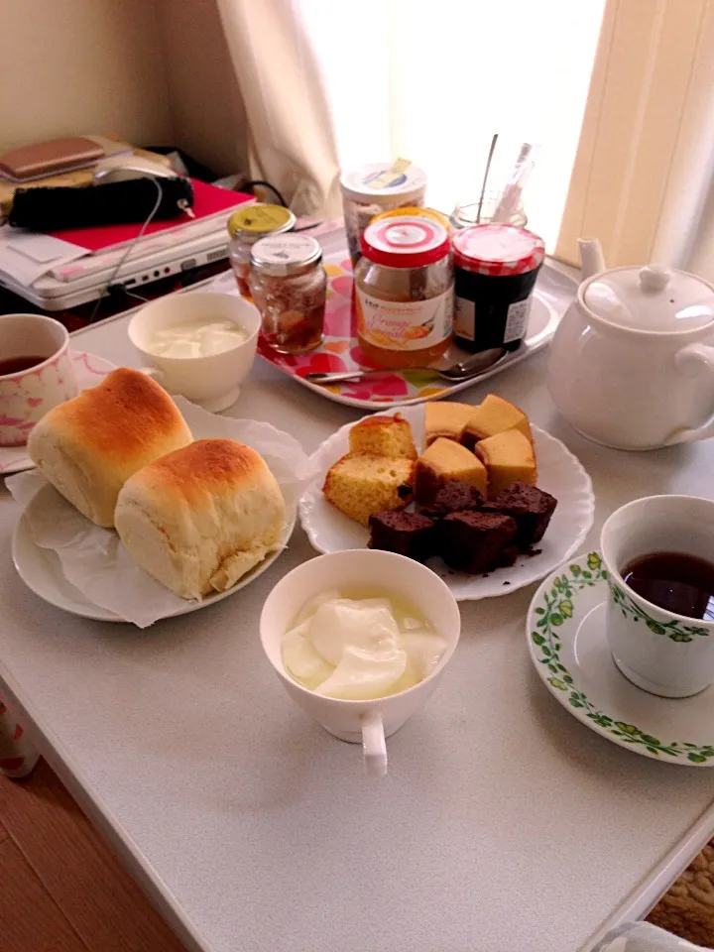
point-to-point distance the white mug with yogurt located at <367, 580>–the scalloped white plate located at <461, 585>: 8.0 cm
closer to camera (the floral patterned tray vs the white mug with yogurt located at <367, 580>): the white mug with yogurt
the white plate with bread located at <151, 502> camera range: 70.7 cm
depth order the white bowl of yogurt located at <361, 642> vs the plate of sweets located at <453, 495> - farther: the plate of sweets
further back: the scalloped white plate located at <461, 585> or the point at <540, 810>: the scalloped white plate located at <461, 585>
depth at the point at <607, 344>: 79.0 cm
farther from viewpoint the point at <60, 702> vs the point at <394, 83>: the point at <394, 83>
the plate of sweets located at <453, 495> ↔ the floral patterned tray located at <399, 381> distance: 19.7 cm
